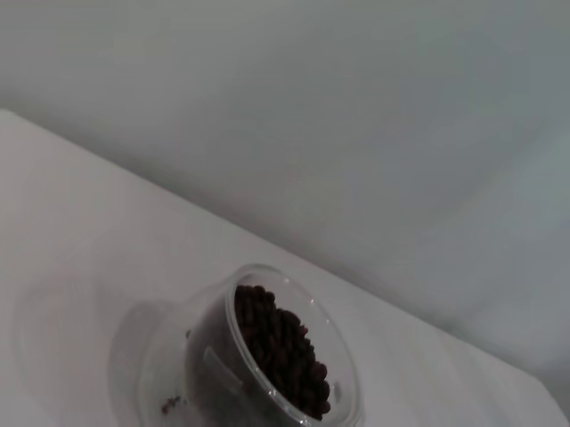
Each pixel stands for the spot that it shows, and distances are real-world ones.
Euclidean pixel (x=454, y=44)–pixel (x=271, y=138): 15.3 cm
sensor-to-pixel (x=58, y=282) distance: 27.6 cm
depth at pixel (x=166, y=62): 35.8 cm
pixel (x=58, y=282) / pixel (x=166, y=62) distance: 16.2 cm
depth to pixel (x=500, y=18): 39.9 cm
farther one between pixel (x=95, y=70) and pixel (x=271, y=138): pixel (x=271, y=138)
